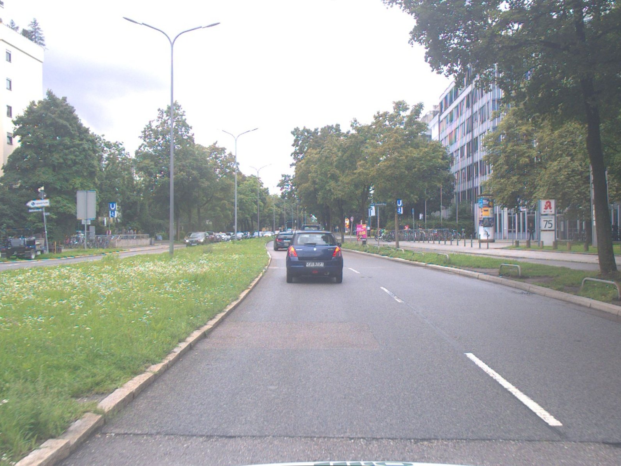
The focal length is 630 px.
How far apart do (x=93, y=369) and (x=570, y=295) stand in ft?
35.9

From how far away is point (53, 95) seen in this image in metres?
63.9

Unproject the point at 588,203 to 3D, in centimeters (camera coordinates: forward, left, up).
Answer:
(4396, -1977, 198)

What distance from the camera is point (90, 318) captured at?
29.8 feet

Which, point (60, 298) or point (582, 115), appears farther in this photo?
point (582, 115)

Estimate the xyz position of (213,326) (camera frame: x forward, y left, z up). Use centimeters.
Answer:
(955, 147, -135)

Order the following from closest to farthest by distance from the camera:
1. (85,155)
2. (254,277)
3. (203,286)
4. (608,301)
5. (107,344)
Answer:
1. (107,344)
2. (608,301)
3. (203,286)
4. (254,277)
5. (85,155)

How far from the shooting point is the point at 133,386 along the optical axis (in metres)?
5.79

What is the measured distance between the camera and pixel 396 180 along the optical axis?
128 ft

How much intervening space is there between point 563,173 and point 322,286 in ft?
108

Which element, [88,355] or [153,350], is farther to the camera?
[153,350]

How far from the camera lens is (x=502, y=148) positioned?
58.4 metres

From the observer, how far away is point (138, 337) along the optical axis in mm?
7579

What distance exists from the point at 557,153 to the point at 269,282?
33.4 m

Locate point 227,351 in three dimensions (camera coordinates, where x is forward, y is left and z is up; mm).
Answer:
(8006, 1048, -1431)

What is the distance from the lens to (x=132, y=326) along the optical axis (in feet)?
28.0

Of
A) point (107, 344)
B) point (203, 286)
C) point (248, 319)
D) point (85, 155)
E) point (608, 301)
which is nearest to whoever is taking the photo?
point (107, 344)

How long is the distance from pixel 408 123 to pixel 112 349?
33607 mm

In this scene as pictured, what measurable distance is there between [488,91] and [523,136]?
122 ft

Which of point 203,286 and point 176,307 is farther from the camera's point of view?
point 203,286

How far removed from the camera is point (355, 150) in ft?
159

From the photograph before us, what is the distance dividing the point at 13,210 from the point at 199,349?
200ft

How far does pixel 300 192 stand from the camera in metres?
79.9
